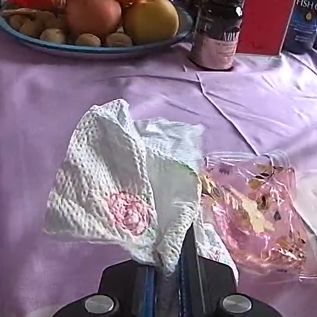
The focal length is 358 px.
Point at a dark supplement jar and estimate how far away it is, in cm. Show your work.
Pixel: (221, 28)
Edge pixels: (196, 22), (239, 31)
Size in the image = √((239 - 196)² + (31 - 22)²) = 44 px
Physical size ≈ 5.8 cm
Depth = focal length × physical size / size in the image = 358 × 5.8 / 44 = 47.2 cm
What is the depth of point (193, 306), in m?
0.08
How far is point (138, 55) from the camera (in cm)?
45.6
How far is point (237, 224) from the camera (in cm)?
22.6
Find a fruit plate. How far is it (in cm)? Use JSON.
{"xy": [98, 28], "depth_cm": 45.3}
